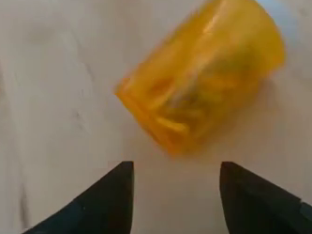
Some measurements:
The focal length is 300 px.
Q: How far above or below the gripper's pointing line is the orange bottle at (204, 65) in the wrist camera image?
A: 3.7 cm up.
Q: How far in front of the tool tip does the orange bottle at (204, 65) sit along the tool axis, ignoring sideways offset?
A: 2.3 cm.
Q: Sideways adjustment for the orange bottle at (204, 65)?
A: 0.9 cm to the right.
